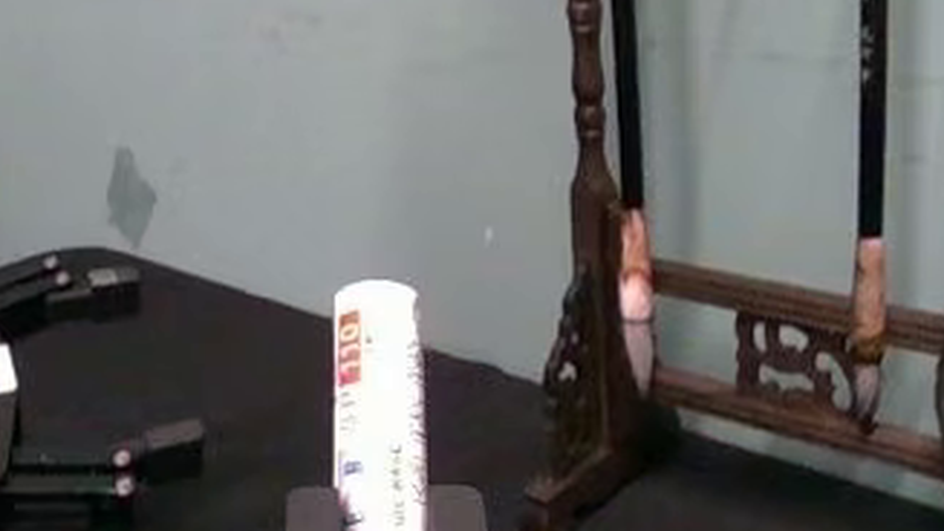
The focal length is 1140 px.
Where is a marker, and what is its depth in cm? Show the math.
Pixel: (379, 448)
Edge pixels: (343, 517), (427, 513)
Span in the image = sqrt((427 - 343)^2 + (517 - 513)^2) = 84 px
Actual span: about 1.1 cm
Depth = focal length * actual span / span in the image = 1140 * 1.1 / 84 = 14.9 cm
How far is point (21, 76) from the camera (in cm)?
88.7
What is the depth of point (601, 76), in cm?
42.0
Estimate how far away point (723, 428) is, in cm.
49.2
